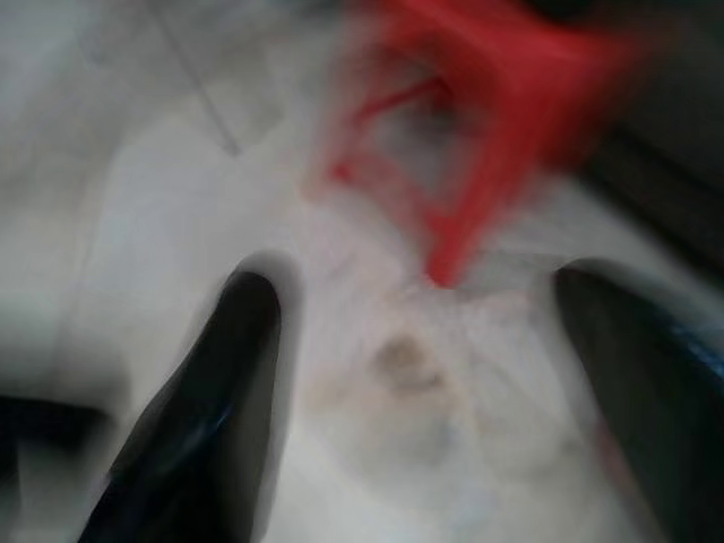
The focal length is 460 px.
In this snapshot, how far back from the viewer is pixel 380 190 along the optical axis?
90.8 centimetres

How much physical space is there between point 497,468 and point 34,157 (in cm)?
96.4

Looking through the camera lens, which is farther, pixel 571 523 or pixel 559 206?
pixel 559 206

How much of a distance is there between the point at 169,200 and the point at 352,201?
0.335m

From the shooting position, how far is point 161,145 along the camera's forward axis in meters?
0.876

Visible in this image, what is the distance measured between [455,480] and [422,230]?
43.6cm

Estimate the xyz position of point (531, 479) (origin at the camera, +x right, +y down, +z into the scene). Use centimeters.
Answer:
(26.0, 33.2, 72.0)

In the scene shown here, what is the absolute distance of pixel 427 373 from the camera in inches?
29.70

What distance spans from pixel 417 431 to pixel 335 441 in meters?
0.129

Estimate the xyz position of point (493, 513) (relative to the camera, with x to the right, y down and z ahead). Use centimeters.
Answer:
(19.2, 36.6, 68.5)

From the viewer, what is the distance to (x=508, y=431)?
737mm

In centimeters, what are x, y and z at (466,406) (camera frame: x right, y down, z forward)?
(16.4, 22.4, 74.1)

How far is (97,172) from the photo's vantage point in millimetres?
835

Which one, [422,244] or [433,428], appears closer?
[433,428]

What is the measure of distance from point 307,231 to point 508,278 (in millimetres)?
384

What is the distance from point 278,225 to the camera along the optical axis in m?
0.835

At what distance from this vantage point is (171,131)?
894mm

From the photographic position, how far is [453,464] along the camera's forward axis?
69.9cm

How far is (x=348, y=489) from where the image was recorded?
654 mm

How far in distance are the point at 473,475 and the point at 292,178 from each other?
23.83 inches

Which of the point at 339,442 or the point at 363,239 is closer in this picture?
the point at 339,442
